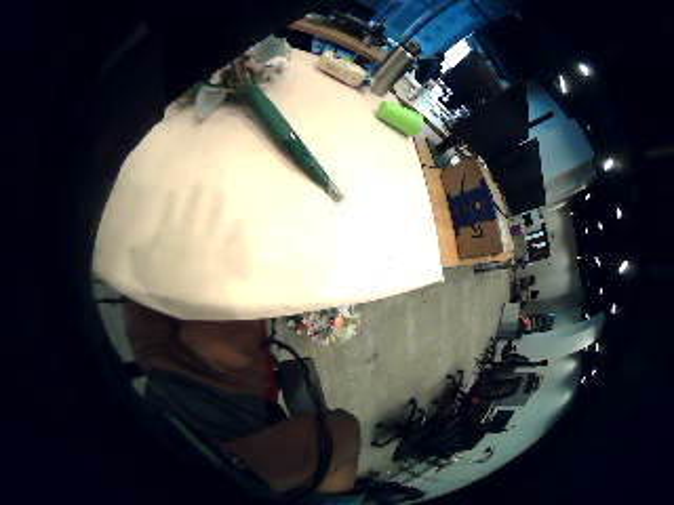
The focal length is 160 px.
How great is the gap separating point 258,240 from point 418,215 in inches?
12.62

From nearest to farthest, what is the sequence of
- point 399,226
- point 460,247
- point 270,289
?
point 270,289 → point 399,226 → point 460,247

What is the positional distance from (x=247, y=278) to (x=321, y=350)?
0.958 metres

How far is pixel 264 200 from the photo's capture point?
199 millimetres

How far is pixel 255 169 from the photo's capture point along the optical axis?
199mm

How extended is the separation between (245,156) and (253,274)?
0.160 metres

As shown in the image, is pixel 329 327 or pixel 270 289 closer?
pixel 270 289

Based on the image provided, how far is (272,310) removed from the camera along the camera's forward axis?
18.3 cm

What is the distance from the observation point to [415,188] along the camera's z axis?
0.357 m

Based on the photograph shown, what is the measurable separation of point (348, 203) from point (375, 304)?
985 mm

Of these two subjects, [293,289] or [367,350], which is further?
[367,350]

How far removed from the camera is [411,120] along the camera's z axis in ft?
1.080

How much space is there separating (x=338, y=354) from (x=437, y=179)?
111.3 cm

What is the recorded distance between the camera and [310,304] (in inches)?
8.18

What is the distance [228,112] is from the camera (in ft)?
0.602

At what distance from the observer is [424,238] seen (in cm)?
34.2

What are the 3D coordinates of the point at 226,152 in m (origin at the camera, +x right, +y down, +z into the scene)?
(-0.156, -0.107, 0.181)

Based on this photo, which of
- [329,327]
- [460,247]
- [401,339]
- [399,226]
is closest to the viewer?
[399,226]

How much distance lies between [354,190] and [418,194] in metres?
0.182

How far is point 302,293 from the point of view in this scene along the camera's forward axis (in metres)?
0.204

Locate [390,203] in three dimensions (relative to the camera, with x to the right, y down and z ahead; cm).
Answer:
(9.8, -5.3, 30.7)

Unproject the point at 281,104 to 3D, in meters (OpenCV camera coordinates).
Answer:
(-0.104, -0.222, 0.229)
